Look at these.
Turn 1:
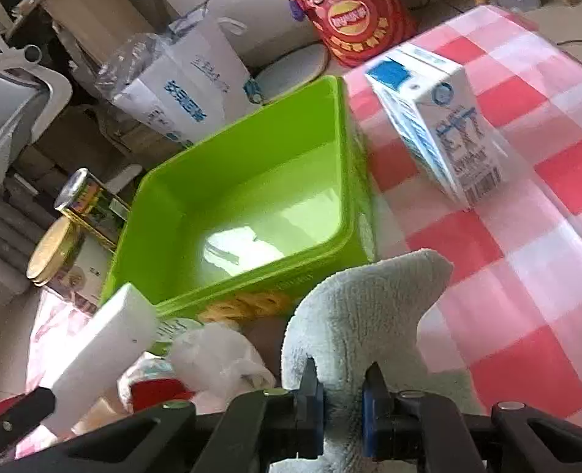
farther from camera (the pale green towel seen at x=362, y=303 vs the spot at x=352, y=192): The spot at x=352, y=192.
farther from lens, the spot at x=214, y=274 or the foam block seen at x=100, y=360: The spot at x=214, y=274.
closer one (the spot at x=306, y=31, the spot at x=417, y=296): The spot at x=417, y=296.
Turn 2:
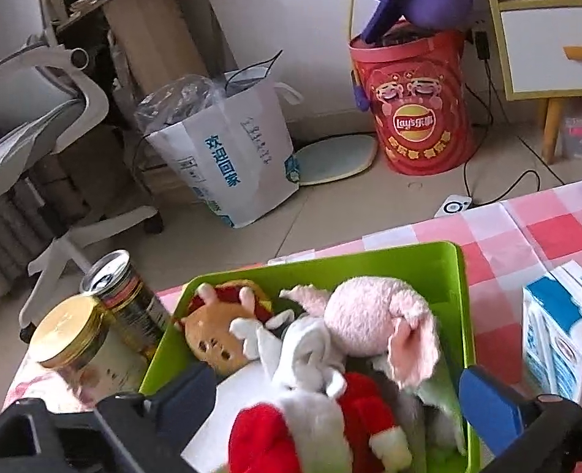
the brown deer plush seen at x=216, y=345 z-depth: 357 mm.
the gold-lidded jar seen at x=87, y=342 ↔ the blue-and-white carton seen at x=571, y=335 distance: 364 mm.
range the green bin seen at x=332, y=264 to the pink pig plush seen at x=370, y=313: 83 mm.
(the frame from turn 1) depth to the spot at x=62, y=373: 231 mm.
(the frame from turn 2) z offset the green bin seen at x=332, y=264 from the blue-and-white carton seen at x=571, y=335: 181 mm.
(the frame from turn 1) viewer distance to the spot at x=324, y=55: 1269 mm.
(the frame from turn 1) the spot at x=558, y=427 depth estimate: 70 mm.
